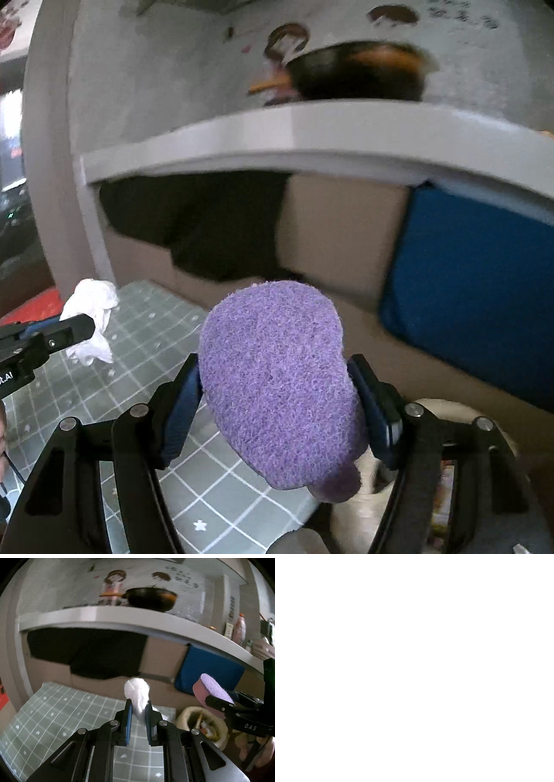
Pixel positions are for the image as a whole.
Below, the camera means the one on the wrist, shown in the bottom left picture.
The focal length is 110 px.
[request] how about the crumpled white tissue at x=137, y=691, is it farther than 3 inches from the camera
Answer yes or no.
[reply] yes
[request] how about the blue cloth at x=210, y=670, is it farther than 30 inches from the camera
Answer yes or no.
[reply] no
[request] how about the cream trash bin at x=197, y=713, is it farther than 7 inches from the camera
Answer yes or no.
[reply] yes
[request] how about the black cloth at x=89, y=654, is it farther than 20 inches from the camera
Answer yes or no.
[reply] no
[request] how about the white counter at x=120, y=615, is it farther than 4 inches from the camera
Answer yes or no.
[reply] yes
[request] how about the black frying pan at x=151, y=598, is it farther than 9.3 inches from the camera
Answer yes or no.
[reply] yes
